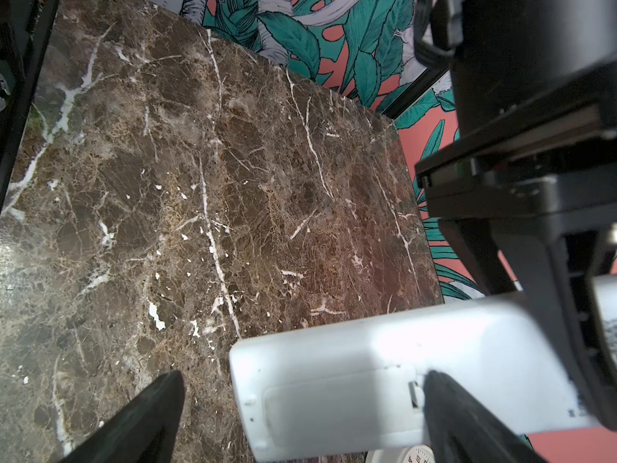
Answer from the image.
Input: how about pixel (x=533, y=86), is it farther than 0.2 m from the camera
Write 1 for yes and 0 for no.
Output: 0
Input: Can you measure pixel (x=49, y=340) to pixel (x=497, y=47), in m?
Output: 0.36 m
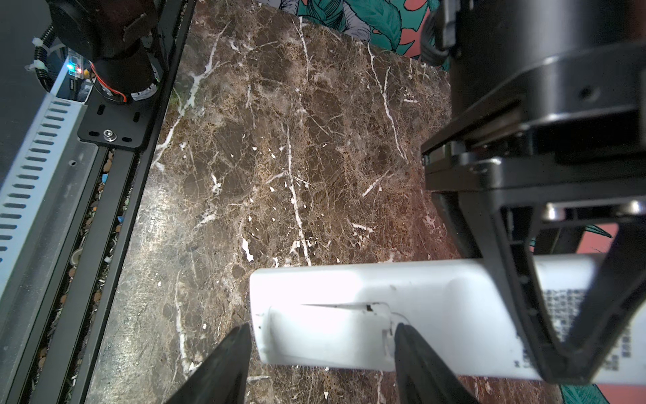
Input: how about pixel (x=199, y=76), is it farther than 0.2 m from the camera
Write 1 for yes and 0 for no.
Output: 1
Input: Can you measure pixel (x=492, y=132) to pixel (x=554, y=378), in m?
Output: 0.09 m
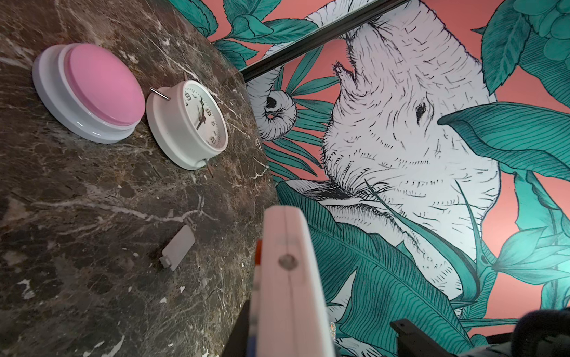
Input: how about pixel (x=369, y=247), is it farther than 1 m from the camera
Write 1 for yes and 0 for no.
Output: 0
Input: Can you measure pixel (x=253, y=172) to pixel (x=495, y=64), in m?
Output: 0.70 m
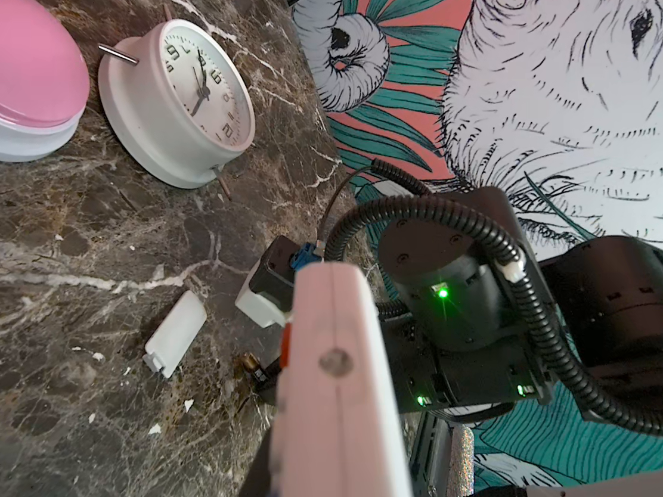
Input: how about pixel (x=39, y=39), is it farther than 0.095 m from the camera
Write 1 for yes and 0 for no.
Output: 1
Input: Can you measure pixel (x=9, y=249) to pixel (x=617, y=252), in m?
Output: 0.32 m
